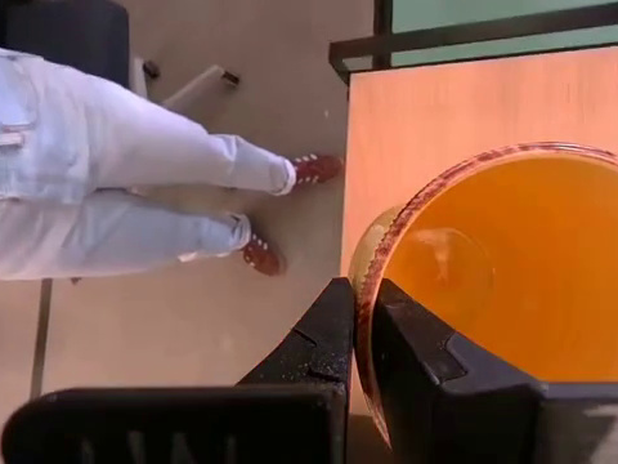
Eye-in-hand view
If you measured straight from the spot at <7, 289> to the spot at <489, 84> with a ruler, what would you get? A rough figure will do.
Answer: It's about 2.4 m.
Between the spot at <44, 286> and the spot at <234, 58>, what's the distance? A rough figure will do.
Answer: Roughly 1.3 m.
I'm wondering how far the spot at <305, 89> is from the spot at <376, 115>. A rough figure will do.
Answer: Close to 1.2 m.
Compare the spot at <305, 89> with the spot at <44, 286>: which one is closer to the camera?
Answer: The spot at <305, 89> is closer.
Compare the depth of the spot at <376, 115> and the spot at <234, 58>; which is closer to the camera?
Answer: That's the spot at <376, 115>.
